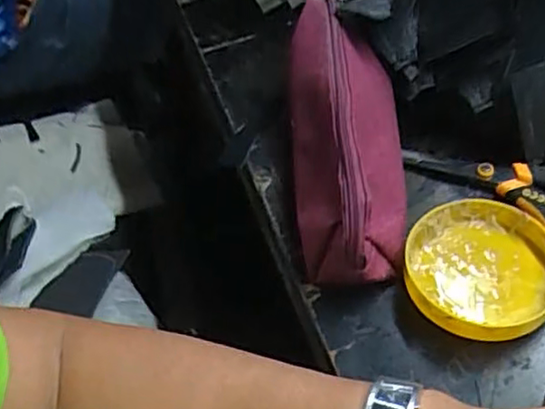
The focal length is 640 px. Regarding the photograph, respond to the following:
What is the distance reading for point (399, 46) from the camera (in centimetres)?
44.8

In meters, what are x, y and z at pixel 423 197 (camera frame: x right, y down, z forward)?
(0.105, -0.005, 0.437)

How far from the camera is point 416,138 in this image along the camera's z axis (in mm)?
458

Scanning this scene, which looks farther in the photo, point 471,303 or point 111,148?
point 111,148

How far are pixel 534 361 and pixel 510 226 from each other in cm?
8.8

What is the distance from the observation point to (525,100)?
0.391 m

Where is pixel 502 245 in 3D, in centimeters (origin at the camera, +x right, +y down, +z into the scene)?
(14.4, 2.5, 38.8)

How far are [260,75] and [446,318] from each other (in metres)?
0.277

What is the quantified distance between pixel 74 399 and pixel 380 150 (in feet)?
0.756

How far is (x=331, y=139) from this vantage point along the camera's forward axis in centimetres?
39.1

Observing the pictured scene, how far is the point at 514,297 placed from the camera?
14.38 inches

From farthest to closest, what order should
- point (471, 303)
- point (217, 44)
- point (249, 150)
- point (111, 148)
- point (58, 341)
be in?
point (111, 148) → point (217, 44) → point (249, 150) → point (471, 303) → point (58, 341)

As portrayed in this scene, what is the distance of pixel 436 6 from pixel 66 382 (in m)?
0.319

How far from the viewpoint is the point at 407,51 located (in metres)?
0.445

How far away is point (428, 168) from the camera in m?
0.446

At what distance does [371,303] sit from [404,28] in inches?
7.55

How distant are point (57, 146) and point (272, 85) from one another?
479 mm

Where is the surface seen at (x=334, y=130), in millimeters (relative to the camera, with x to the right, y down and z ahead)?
(38, -44, 388)

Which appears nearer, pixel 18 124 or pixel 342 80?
pixel 342 80

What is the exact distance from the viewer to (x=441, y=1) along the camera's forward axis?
419 mm

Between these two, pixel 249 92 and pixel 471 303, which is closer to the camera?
pixel 471 303

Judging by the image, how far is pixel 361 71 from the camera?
430 millimetres

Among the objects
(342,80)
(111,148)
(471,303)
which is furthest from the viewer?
(111,148)
